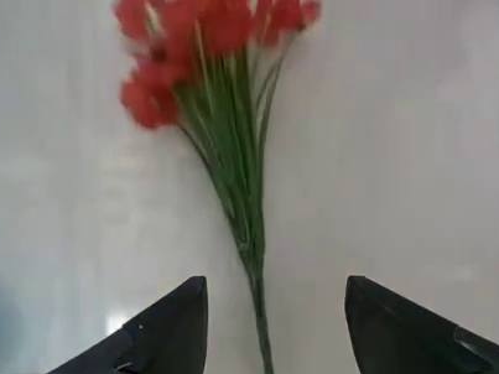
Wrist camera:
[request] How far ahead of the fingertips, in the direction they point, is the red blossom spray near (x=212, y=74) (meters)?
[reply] 0.152
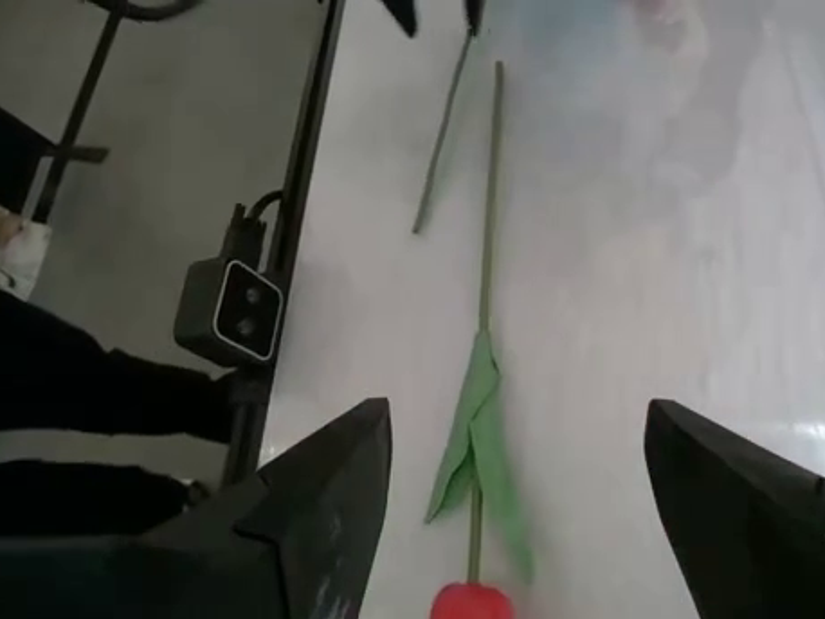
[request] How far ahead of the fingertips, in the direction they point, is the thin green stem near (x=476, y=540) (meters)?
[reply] 0.107
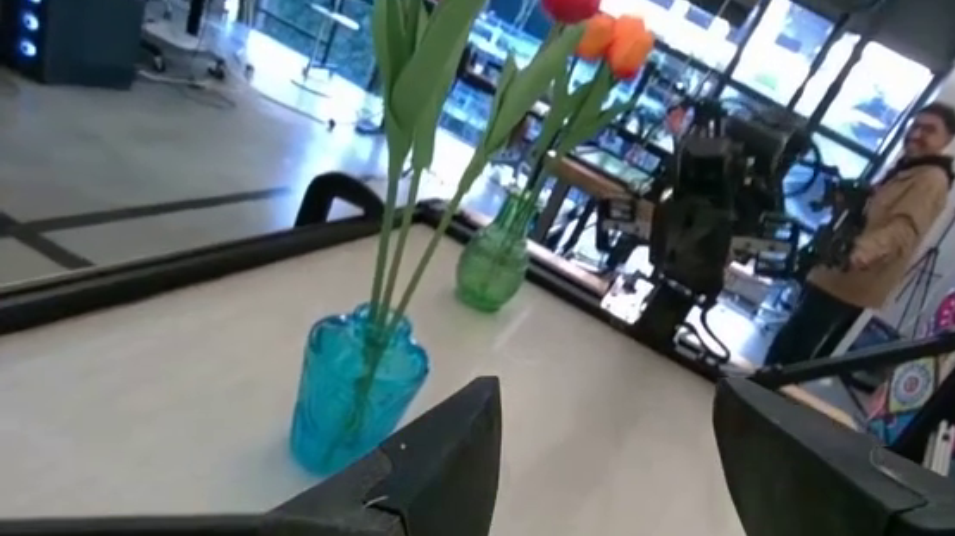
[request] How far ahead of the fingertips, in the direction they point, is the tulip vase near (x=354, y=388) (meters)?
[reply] 0.172
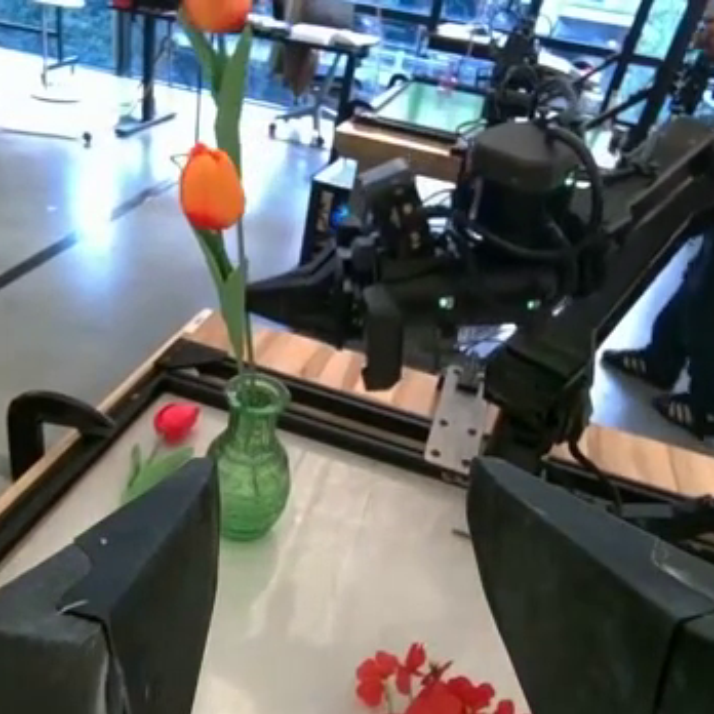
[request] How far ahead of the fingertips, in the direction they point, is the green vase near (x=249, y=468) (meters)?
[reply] 0.358
